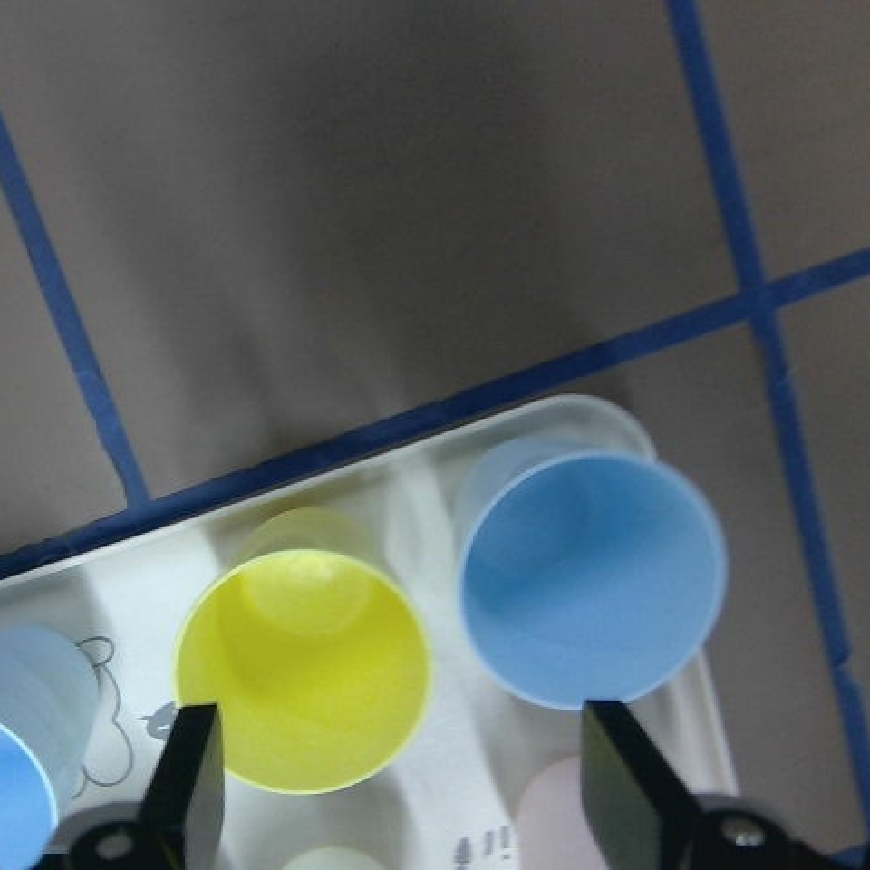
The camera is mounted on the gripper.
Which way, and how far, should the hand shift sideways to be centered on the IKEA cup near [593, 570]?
7.8 cm right

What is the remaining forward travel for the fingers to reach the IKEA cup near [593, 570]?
Roughly 14.0 cm

